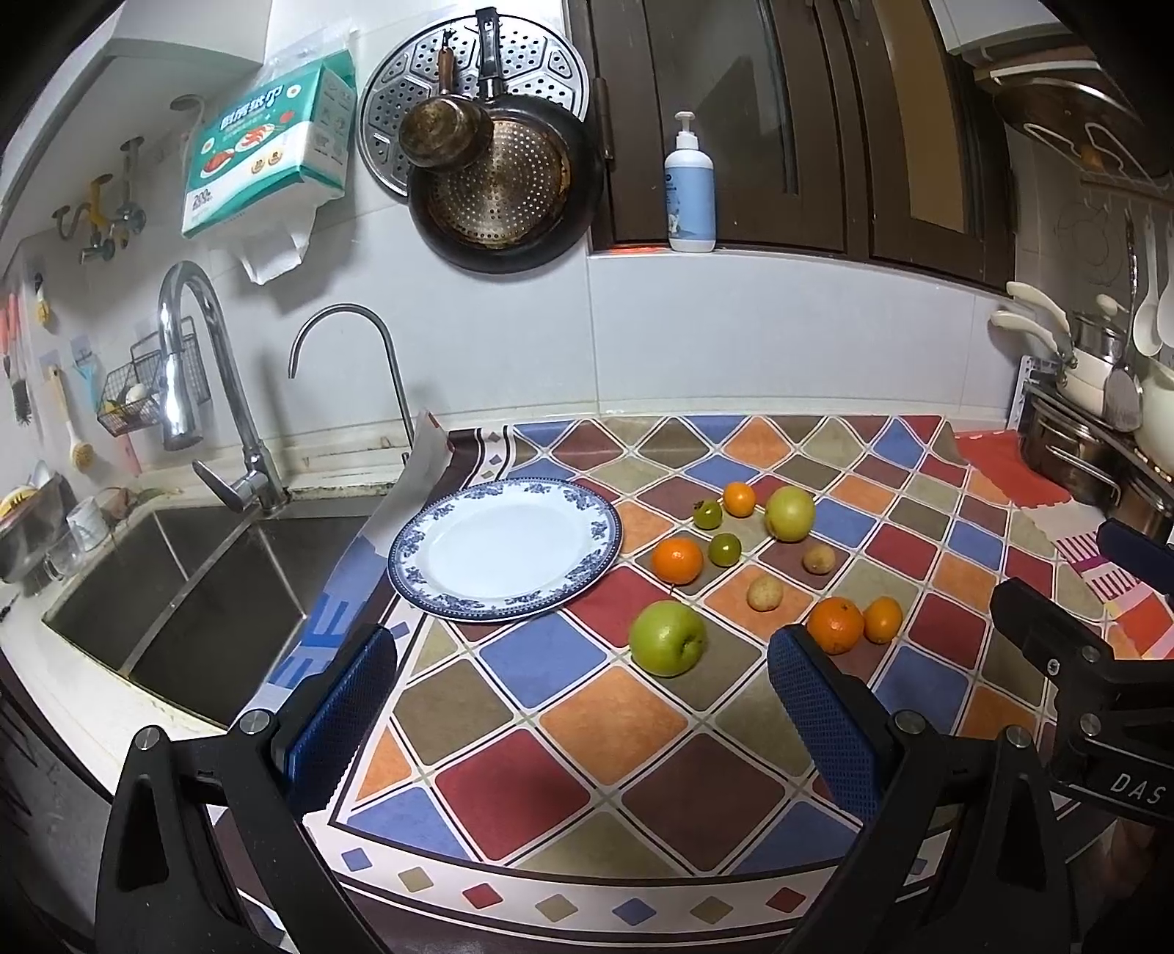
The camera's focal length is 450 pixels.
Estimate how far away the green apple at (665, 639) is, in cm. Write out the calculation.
Physical size ≈ 4.9 cm
Opposite edges: (643, 668), (691, 608)
Size in the image = √((691 - 643)² + (668 - 608)²) = 77 px
Depth = focal length × physical size / size in the image = 450 × 4.9 / 77 = 28.6 cm
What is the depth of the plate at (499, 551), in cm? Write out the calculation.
Physical size ≈ 21.6 cm
Opposite edges: (389, 575), (620, 525)
Size in the image = √((620 - 389)² + (575 - 525)²) = 236 px
Depth = focal length × physical size / size in the image = 450 × 21.6 / 236 = 41.2 cm
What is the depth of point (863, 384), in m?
0.531
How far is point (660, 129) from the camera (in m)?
0.436
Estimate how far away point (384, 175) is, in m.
0.415
